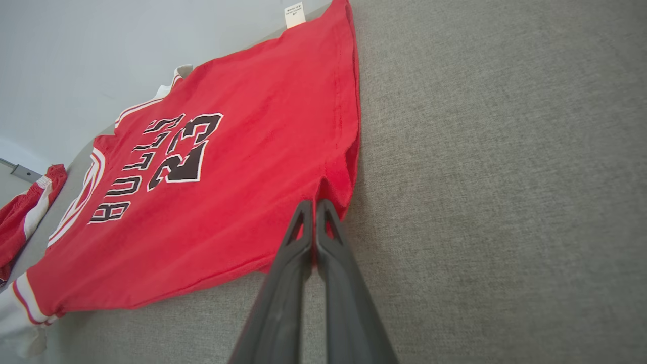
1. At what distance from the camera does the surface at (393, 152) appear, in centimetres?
about 14.8 centimetres
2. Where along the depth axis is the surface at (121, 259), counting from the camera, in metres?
about 0.201 metres
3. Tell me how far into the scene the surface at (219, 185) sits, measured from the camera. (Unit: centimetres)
about 19.1 centimetres
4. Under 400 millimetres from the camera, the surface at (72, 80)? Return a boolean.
false
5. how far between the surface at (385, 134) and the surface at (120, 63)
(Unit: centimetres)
about 69.7 centimetres
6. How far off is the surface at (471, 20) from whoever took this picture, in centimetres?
about 17.2 centimetres
